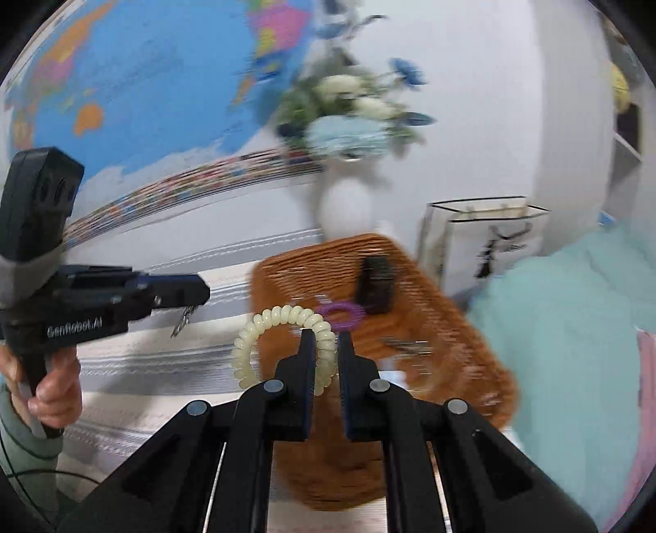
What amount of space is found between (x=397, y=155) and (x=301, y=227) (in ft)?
0.808

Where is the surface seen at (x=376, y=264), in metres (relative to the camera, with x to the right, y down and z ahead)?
(0.057, -0.010, 0.287)

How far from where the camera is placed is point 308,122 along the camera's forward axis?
33.8cm

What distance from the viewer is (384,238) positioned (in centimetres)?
35.3

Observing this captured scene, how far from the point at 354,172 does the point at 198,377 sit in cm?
36.1

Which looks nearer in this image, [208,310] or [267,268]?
[267,268]

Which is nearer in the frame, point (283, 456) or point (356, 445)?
point (283, 456)

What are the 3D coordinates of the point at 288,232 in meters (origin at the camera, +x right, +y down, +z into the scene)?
(-0.079, -0.084, 0.508)

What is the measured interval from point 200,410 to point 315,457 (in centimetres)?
16.7

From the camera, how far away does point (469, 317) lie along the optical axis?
0.968 feet

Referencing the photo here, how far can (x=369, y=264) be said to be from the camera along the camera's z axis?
29.1 cm

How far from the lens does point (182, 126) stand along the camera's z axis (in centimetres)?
34.2

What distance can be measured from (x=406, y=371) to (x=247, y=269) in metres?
0.321

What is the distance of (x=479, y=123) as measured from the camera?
0.411 m

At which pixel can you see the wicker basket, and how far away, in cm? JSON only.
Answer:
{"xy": [431, 312], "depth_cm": 25.8}

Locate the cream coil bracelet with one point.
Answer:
(283,345)

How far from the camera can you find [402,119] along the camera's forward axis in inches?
15.09

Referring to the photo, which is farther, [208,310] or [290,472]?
[208,310]

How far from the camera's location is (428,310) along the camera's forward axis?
0.262 metres
